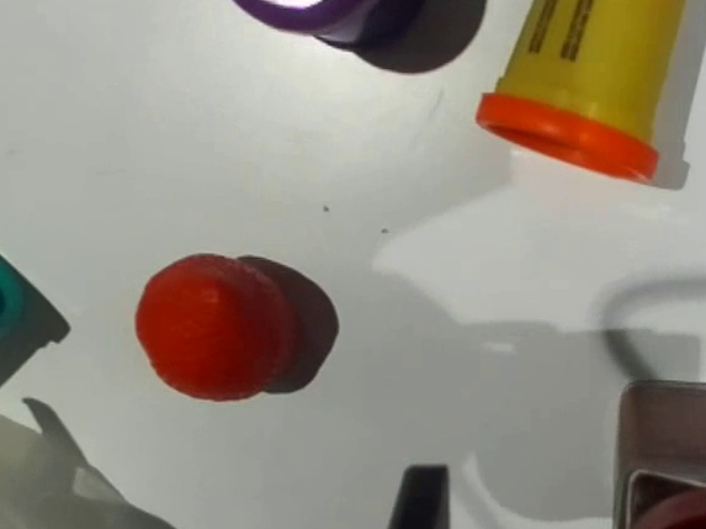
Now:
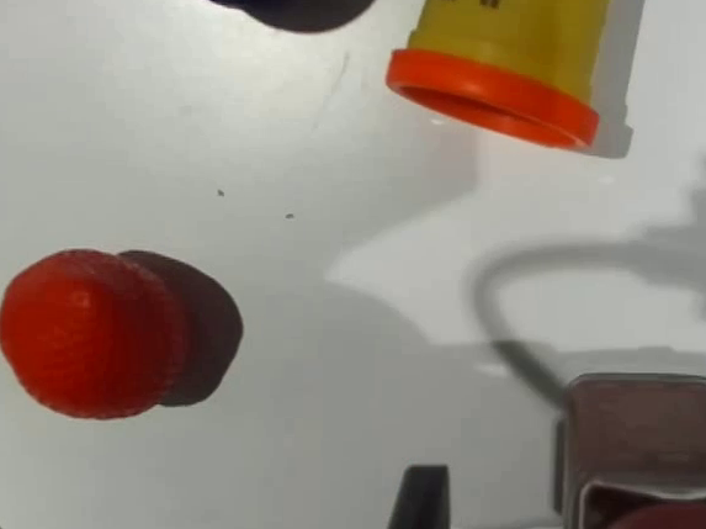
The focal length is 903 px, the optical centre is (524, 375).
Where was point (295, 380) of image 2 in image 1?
[380, 375]
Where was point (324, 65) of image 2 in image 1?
[420, 101]
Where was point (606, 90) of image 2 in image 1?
[666, 131]
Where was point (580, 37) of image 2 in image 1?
[645, 86]
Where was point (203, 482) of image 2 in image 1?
[296, 462]
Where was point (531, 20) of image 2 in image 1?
[603, 72]
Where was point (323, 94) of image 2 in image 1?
[418, 126]
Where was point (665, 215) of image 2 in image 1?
out of view
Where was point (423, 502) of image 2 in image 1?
on the gripper
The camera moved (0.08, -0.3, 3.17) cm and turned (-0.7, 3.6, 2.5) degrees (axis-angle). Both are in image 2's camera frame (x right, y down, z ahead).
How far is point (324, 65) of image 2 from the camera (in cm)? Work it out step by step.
Same point in image 1: (420, 101)
Lens distortion: small
Without the rotation = (420, 101) rotated by (0.7, -3.6, -2.5) degrees = (349, 92)
Shift in y = 92 - 65 = 27 px
Pixels from centre = 92 - 375 = -283 px
Depth = (focal length * move down - pixels from centre * move ahead) / shift = (903 * (-0.3) - (-283) * 3.17) / 27 = (-270.9 - (-897.11)) / 27 = 626.21 / 27 = 23.2 cm
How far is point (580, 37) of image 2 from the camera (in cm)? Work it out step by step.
Same point in image 1: (645, 86)
Lens distortion: small
Without the rotation = (645, 86) rotated by (0.7, -3.6, -2.5) degrees = (575, 72)
Shift in y = 72 - 37 = 35 px
Pixels from centre = 72 - 375 = -303 px
Depth = (focal length * move down - pixels from centre * move ahead) / shift = (903 * (-0.3) - (-303) * 3.17) / 35 = (-270.9 - (-960.51)) / 35 = 689.61 / 35 = 19.7 cm
